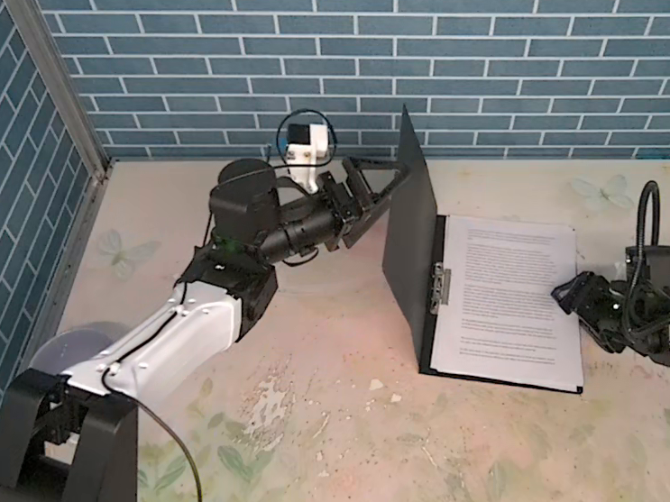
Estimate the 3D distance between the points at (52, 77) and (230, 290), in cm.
69.6
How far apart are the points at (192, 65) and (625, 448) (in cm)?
89.3
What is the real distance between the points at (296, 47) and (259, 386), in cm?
53.9
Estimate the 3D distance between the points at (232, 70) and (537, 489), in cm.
80.3
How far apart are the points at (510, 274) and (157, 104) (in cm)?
68.8
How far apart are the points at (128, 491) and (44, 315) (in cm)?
70.8
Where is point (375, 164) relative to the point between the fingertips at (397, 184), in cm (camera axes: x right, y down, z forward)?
-2.5, -1.8, -6.4
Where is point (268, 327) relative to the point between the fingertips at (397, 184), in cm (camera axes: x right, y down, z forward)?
-13.4, 15.4, -11.1
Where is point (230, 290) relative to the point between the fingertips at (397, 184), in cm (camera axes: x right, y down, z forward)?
-16.1, 11.1, -16.1
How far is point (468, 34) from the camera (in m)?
1.065
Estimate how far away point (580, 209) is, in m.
1.186
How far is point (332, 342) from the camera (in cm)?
100.6
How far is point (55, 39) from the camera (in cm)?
107.6
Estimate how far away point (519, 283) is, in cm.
107.2
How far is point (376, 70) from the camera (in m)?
1.125
